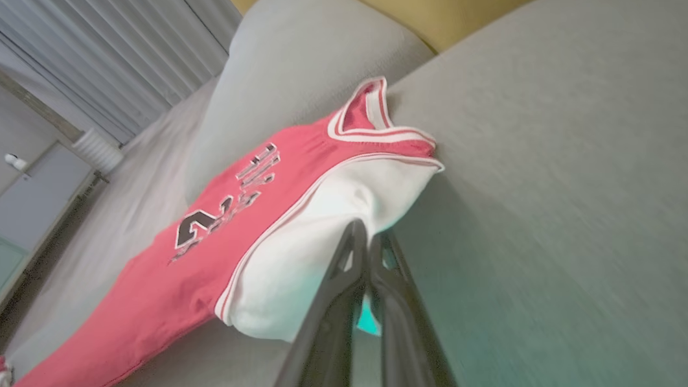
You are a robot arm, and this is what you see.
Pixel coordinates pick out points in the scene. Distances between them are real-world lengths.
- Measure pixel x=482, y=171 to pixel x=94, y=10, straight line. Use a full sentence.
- The direct distance between pixel x=482, y=171 and pixel x=94, y=10 works out to 4066 millimeters.
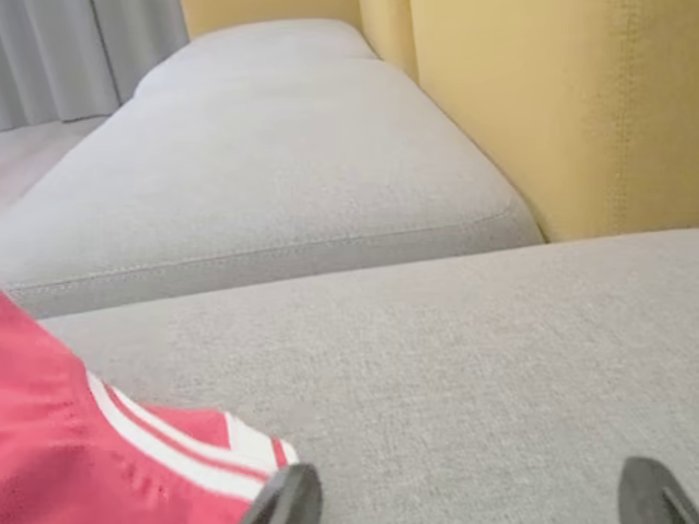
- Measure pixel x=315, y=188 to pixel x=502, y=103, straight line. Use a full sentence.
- The direct distance between pixel x=315, y=188 and pixel x=502, y=103 works out to 276 millimeters.
